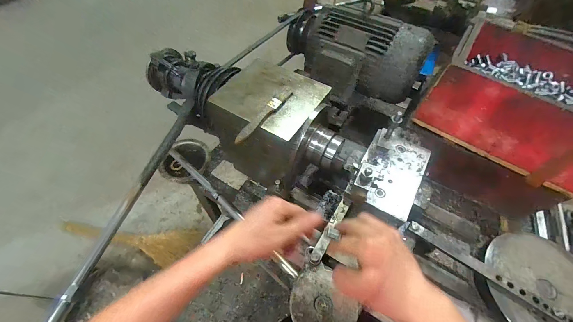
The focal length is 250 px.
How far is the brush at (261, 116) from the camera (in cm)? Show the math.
Opposite edges: (289, 88), (236, 144)
True size parallel to the image plane ≈ 13.0 cm
Size in pixels = √((289 - 236)² + (144 - 88)²) = 77 px
Distance from the camera = focal length × true size / size in pixels = 250 × 13.0 / 77 = 42.2 cm
